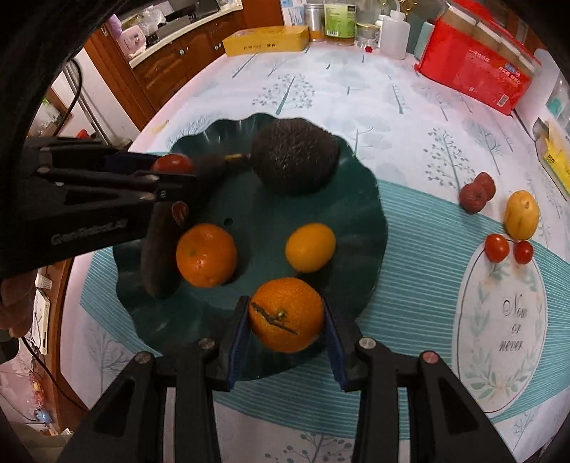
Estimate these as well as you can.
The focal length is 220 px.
What's the distance from my viewpoint to the surface at (189, 271), in centimetres? Round it.
About 14 cm.
The surface at (309, 338) is how far from the camera, in centimetres? Round it.
About 10 cm.
Give an estimate of the distance between the surface at (315, 203) and the surface at (367, 255). I need it in centimetres. Round it.
About 6 cm.
How far away from the viewer does the surface at (326, 289) sit, in centimetres? Round it.
About 15 cm.
Do you think the surface at (315, 203) or the surface at (135, 148) is closer to the camera?
The surface at (315, 203).
Estimate the distance between the camera and the surface at (367, 255). I need it in centimetres. Round it.
About 15 cm.
